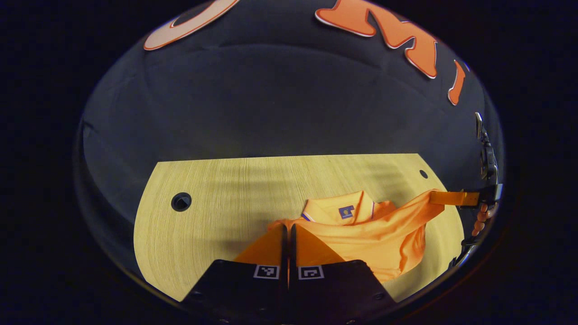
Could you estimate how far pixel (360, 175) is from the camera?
39.7 centimetres
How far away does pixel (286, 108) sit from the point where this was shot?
27.1 centimetres
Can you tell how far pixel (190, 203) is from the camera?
27.5 centimetres
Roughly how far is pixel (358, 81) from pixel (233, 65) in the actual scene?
24.6 centimetres
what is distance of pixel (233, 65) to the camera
17.4 centimetres
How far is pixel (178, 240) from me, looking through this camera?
19.9 centimetres
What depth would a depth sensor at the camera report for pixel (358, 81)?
23.0 centimetres
